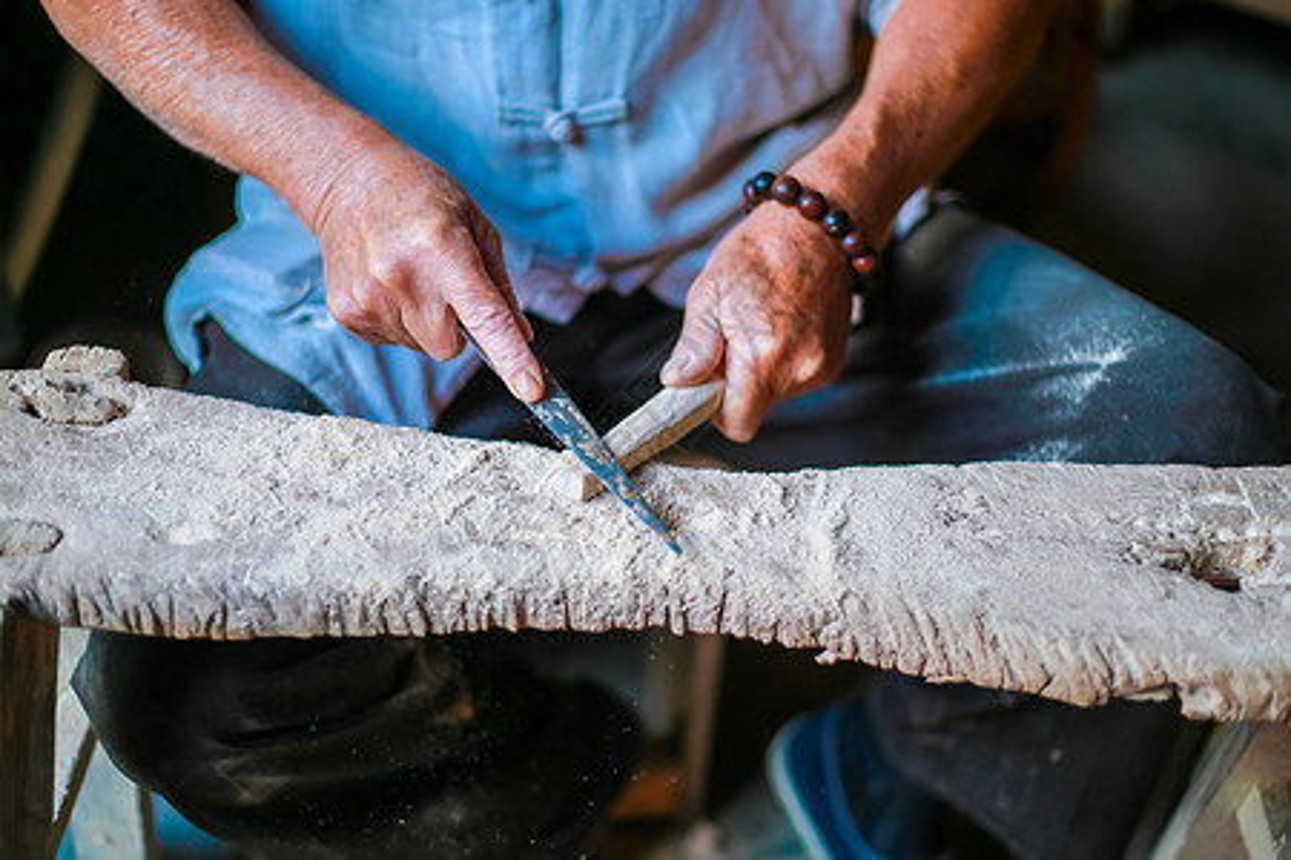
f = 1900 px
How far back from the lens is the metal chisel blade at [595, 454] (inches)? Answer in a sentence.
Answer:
Looking through the camera, the metal chisel blade at [595, 454] is about 33.3 in away.
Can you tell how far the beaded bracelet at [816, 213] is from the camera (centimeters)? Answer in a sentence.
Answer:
The distance between the lens and the beaded bracelet at [816, 213] is 97.9 cm.
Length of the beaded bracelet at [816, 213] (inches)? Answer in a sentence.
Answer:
In the real world, the longest dimension of the beaded bracelet at [816, 213] is about 3.0 in.
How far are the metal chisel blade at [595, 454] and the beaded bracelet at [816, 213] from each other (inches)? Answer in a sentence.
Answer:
Going straight from the metal chisel blade at [595, 454] to the beaded bracelet at [816, 213] covers 8.4 in.
